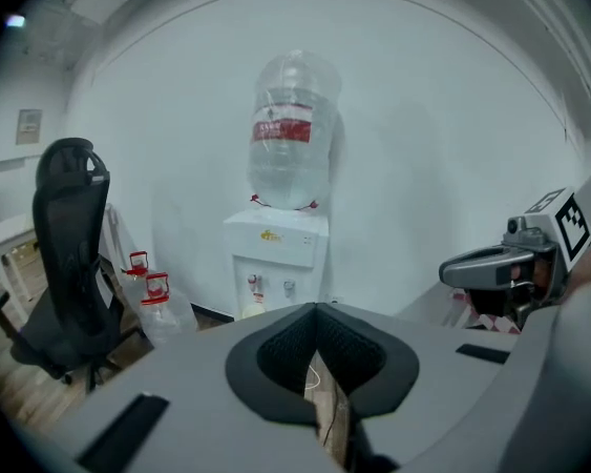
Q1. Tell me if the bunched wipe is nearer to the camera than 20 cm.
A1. I can't see the bunched wipe here.

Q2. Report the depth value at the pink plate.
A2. I don't see any pink plate in this image.

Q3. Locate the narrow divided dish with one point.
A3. I don't see a narrow divided dish.

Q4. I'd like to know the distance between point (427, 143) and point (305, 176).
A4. Somewhere around 56.9 cm.

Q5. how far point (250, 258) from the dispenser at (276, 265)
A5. I get 7.7 cm.

